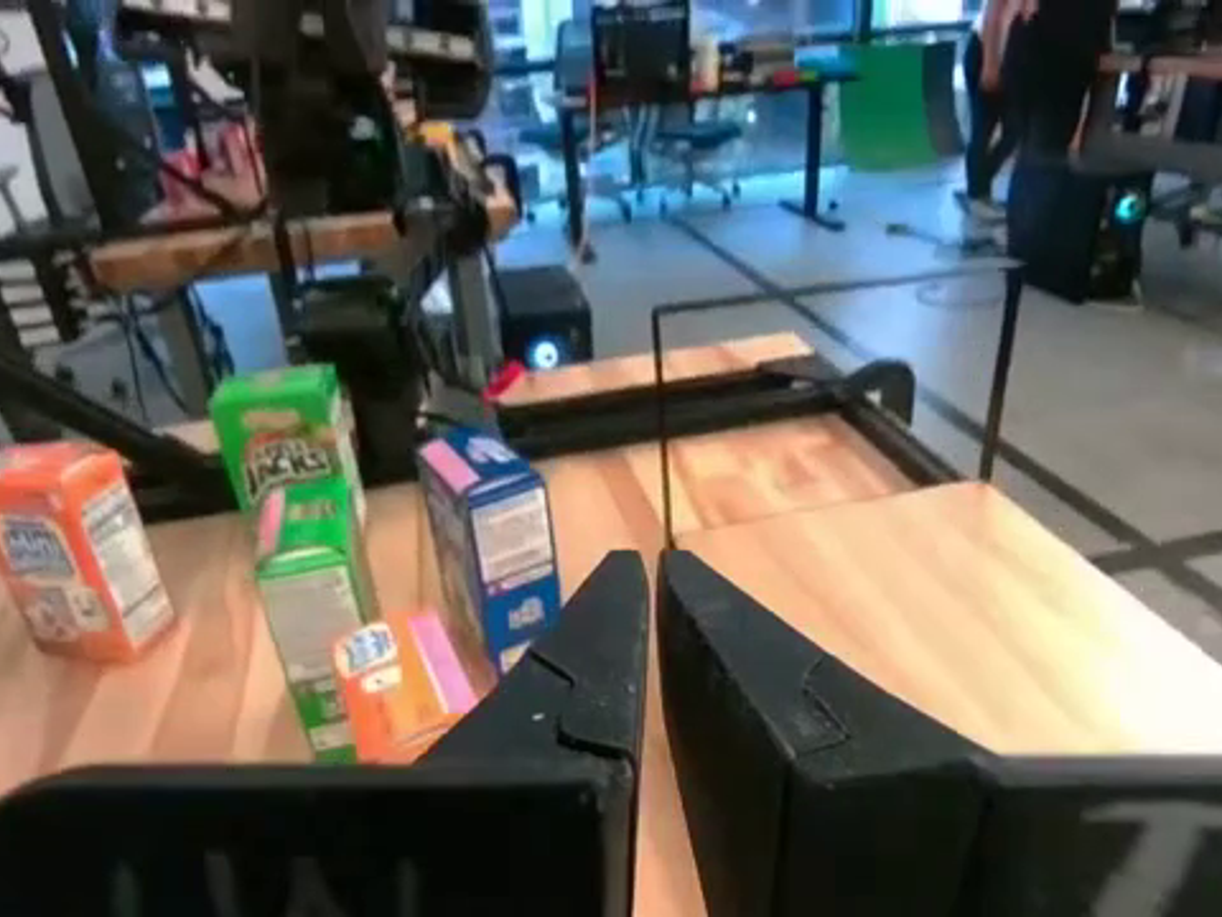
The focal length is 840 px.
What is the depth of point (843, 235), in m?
4.020
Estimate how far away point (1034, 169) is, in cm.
319.6
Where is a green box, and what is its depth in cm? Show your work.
Position in the image: (281, 416)
Edges: (222, 460), (351, 440)
Size in the image = √((351 - 222)² + (460 - 440)²) = 131 px
Real size ≈ 8.2 cm
Distance = focal length × real size / size in the image = 840 × 8.2 / 131 = 52.6 cm
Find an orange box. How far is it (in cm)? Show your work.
Position in the image: (44, 492)
Edges: (24, 446), (130, 658)
Size in the image = √((130 - 24)² + (658 - 446)²) = 237 px
Real size ≈ 13.3 cm
Distance = focal length × real size / size in the image = 840 × 13.3 / 237 = 47.1 cm
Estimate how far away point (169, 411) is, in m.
1.696
